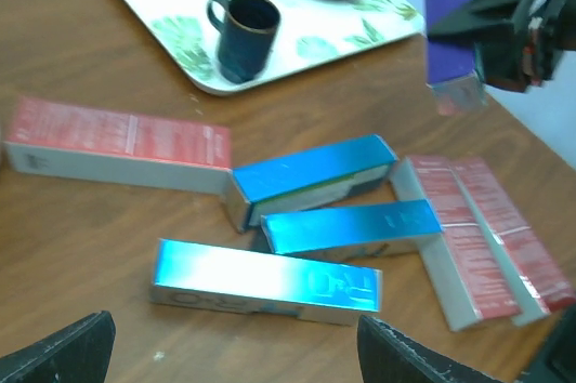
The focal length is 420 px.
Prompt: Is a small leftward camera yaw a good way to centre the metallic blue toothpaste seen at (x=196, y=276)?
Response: yes

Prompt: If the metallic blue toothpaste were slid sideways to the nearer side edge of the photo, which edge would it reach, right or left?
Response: left

